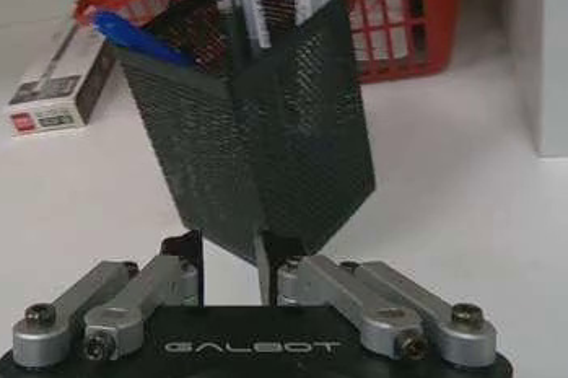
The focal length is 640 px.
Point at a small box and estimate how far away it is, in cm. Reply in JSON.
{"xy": [56, 95], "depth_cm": 43.3}
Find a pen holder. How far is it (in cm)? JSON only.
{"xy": [262, 144], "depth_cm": 24.4}
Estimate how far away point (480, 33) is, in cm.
39.4
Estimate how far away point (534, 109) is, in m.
0.302
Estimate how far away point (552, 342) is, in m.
0.229
